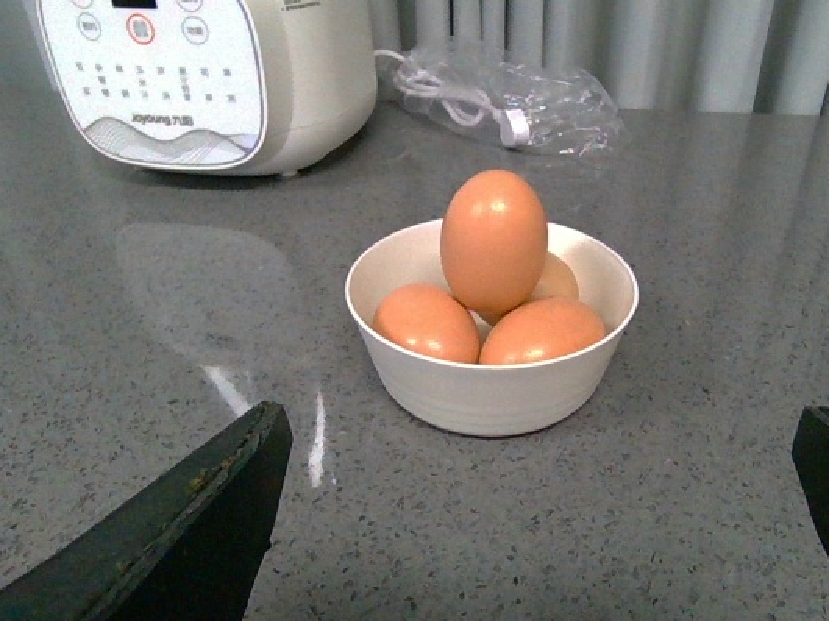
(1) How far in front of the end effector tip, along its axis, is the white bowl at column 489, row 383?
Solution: approximately 9.0 cm
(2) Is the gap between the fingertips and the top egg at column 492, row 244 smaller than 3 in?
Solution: no
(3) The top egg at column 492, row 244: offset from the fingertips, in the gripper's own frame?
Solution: 0.4 cm left, 3.5 cm down and 13.3 cm forward
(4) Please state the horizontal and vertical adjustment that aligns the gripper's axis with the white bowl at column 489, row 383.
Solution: 0.5 cm left and 6.6 cm down
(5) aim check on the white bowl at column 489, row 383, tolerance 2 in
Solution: no
